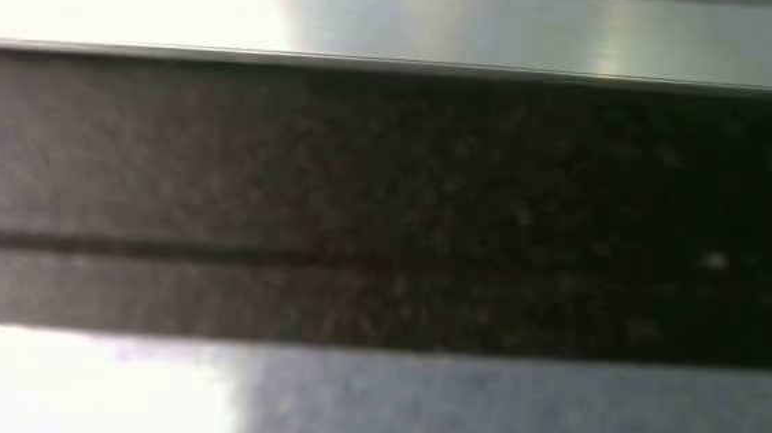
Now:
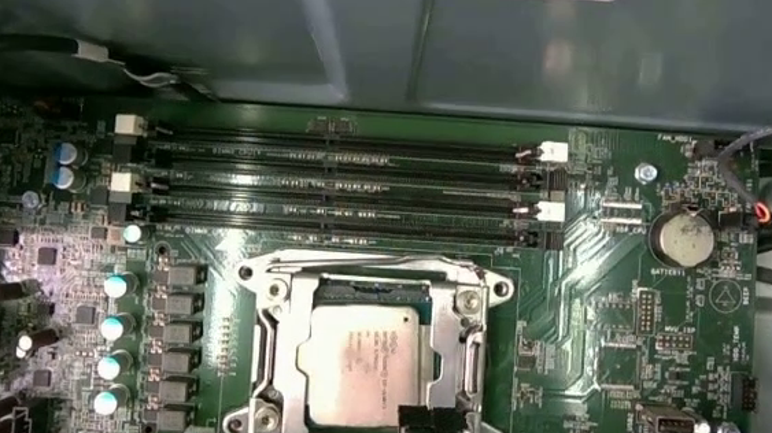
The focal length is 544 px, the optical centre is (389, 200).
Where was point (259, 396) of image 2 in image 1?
out of view
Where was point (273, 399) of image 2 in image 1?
out of view
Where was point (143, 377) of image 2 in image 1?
out of view
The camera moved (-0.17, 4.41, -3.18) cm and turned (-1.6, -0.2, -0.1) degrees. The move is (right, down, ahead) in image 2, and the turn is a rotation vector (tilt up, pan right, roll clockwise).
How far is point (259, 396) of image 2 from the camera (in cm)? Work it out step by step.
Match in image 1: out of view, so can't triangulate
Depth by eye ≈ 19.4 cm
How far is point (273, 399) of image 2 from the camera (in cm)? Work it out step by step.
Match in image 1: out of view, so can't triangulate
Depth by eye ≈ 19.5 cm
